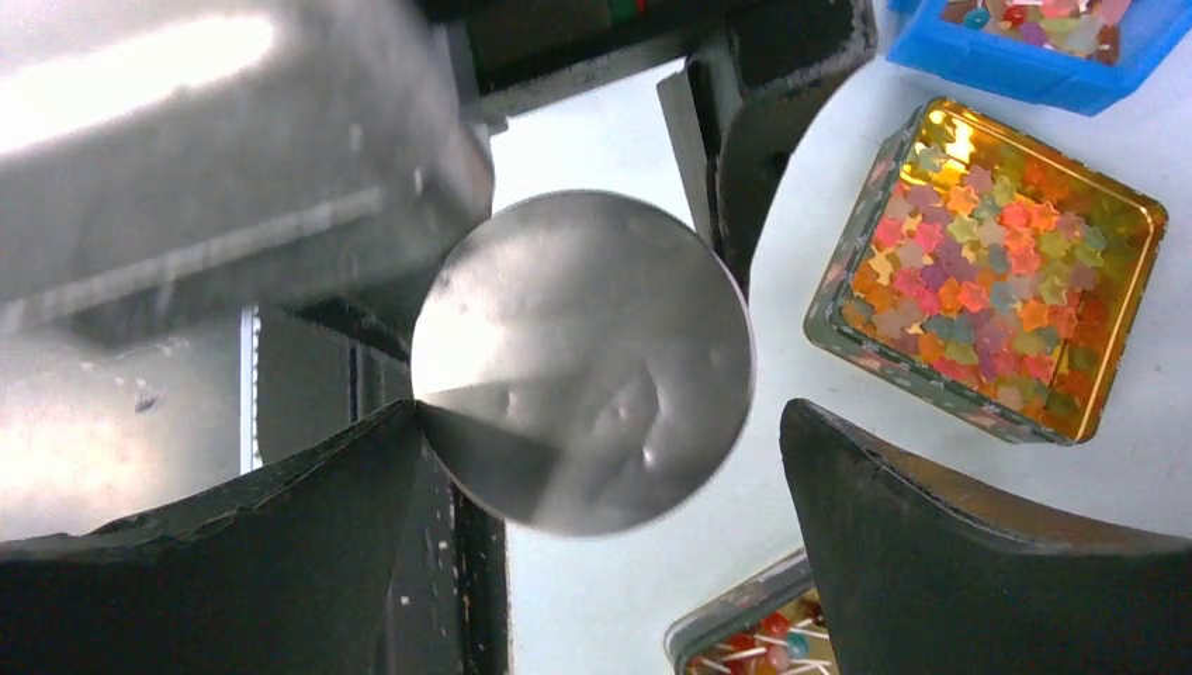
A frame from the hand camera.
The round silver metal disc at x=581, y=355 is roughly 81mm across.
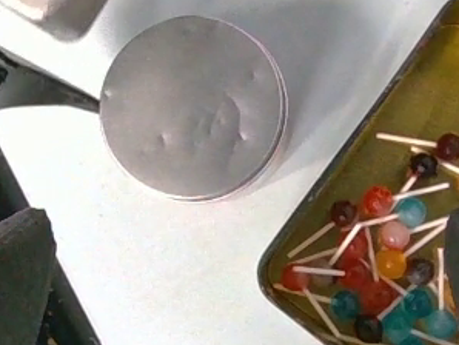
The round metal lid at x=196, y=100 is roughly 83mm across.
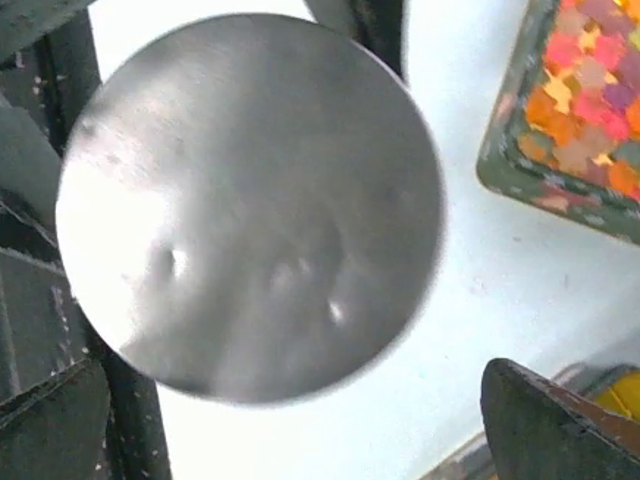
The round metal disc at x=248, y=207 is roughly 80mm across.
